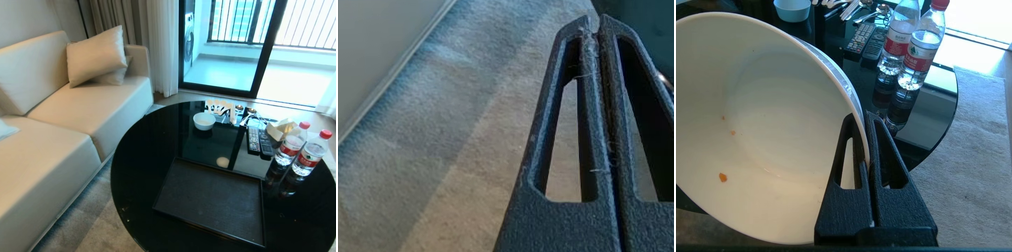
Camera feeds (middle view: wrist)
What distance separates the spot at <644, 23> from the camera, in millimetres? Looks like 535 millimetres.
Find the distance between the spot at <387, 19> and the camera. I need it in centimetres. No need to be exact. About 81 centimetres.
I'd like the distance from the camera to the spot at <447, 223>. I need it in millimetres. That's 893 millimetres.
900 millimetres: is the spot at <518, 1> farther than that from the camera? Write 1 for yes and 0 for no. 1
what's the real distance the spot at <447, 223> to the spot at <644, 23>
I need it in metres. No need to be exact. About 0.50 metres.
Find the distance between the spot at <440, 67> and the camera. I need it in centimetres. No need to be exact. 110 centimetres.
